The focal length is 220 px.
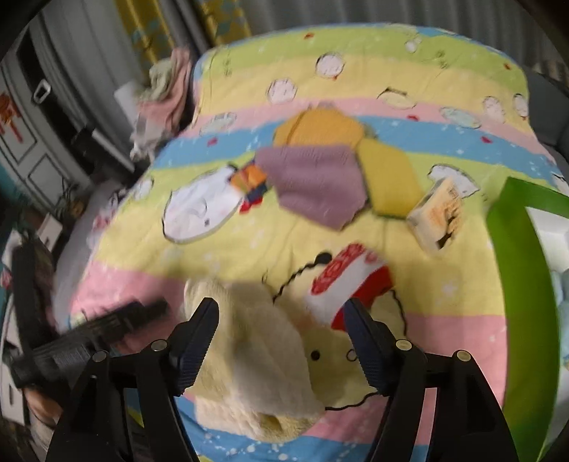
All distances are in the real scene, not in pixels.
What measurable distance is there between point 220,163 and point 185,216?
127 millimetres

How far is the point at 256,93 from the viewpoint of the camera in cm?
51.7

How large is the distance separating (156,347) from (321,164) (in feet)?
0.726

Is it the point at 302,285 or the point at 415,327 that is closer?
the point at 415,327

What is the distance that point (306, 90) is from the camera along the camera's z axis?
0.485m

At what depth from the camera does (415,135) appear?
32.0cm

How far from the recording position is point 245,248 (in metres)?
0.262

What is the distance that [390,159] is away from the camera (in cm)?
23.6

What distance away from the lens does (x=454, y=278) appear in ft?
0.562

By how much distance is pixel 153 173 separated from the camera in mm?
443

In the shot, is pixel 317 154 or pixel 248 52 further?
pixel 248 52

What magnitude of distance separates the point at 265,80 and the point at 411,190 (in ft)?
1.614

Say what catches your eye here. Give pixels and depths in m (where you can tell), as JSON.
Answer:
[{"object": "orange cloth", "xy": [320, 130], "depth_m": 0.275}, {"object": "cream fluffy cloth", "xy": [255, 349], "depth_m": 0.124}, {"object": "green bin", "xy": [519, 269]}, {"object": "orange-blue packet", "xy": [249, 178], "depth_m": 0.299}, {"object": "purple cloth", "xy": [316, 182], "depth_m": 0.227}, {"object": "striped cartoon bedspread", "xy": [219, 247], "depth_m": 0.272}]

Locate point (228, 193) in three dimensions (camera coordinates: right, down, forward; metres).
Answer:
(-0.084, -0.057, 0.330)

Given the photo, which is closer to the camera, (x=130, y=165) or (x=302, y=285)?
(x=302, y=285)

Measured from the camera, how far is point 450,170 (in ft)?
0.836

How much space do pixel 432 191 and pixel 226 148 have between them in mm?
378

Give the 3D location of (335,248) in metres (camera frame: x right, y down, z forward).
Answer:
(0.054, 0.018, 0.229)
